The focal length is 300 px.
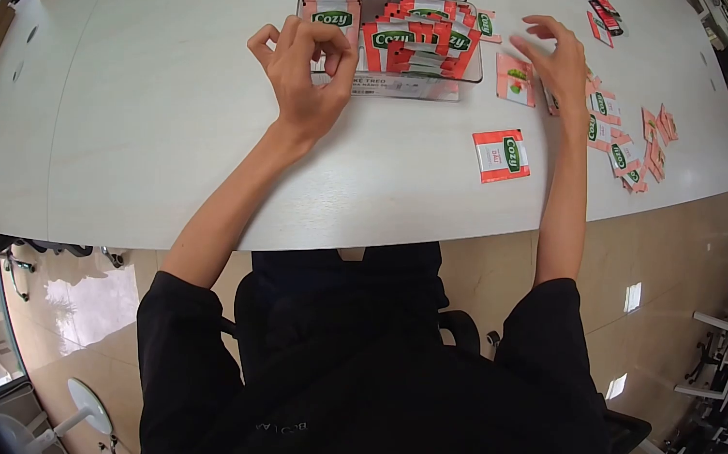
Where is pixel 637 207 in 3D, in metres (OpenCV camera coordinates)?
(0.502, -0.016, 0.375)

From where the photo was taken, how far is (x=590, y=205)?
380mm

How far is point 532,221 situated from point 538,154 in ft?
0.31

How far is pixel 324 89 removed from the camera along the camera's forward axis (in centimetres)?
23.7

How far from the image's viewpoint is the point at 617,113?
0.35 m

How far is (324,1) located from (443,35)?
0.461ft

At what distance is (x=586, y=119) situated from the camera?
0.929ft

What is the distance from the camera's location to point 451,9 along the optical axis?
0.852ft

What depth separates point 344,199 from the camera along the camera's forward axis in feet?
1.11

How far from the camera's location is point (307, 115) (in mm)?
246

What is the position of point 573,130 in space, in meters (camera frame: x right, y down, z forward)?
(0.256, -0.112, 0.284)

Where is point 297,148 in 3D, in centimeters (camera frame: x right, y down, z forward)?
(-6.7, -7.6, 28.3)

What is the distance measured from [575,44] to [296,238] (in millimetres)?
429

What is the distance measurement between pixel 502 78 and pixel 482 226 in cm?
21.0

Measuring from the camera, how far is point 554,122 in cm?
35.3

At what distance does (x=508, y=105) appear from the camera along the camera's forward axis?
35.0 cm
